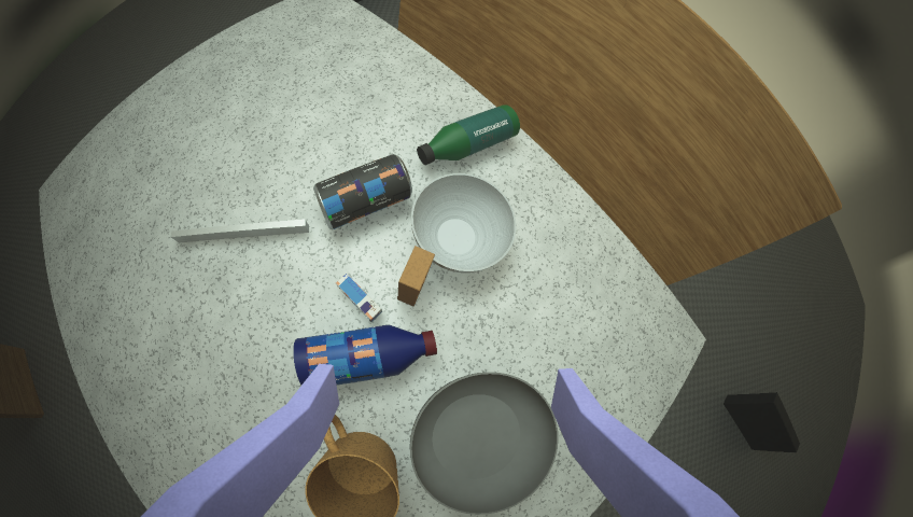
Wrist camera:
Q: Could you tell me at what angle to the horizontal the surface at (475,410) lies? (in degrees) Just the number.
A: 0
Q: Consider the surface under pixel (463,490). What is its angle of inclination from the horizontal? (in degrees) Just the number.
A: 46
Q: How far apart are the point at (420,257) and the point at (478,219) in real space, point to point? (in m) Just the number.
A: 0.15
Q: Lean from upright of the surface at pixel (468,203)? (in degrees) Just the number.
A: 42
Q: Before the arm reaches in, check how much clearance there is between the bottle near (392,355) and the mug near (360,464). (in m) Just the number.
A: 0.03
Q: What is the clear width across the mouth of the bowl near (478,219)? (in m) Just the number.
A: 0.13
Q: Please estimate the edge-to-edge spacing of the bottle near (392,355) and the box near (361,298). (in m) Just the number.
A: 0.01
